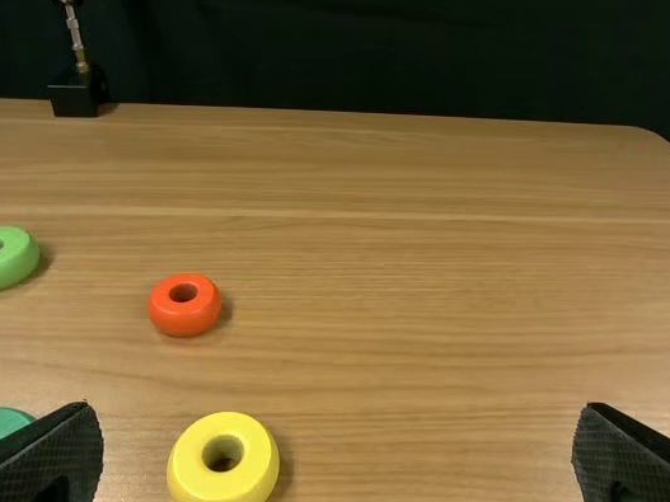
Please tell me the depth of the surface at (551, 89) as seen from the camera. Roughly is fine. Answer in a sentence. Measured from the camera, the surface at (551, 89) is 70 cm away.
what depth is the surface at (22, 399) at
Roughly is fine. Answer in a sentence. From where the picture was taken, the surface at (22, 399) is about 25 cm away.
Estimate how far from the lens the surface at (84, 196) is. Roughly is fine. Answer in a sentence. In this image, the depth of the surface at (84, 196) is roughly 42 cm.
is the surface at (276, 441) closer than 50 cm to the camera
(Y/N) Y
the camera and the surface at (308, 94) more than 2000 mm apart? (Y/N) N
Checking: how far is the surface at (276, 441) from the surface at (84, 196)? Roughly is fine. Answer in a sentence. From the surface at (276, 441) to the surface at (84, 196) it is 29 cm.
